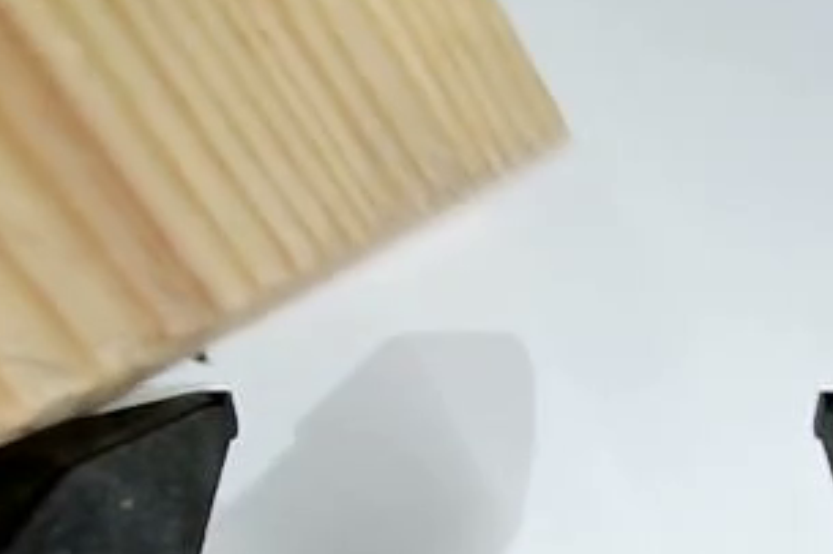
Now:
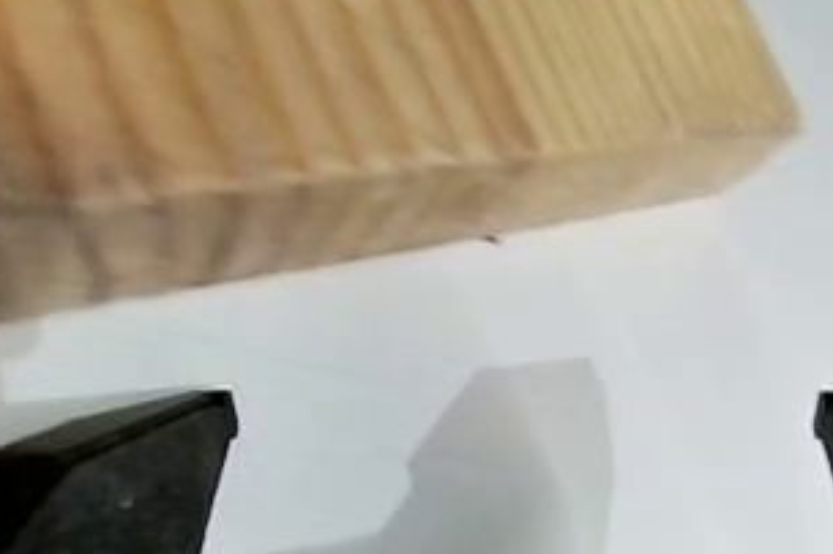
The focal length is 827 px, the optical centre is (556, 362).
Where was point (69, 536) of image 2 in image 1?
on the gripper
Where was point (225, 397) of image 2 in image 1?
on the gripper
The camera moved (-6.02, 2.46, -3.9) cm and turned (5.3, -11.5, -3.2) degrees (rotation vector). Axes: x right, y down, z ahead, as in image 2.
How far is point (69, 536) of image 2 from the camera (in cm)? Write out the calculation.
Match in image 1: it moves with the camera, so can't triangulate
Estimated depth: about 6.7 cm
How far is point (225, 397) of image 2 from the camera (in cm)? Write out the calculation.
Match in image 1: it moves with the camera, so can't triangulate
Estimated depth: about 9.1 cm
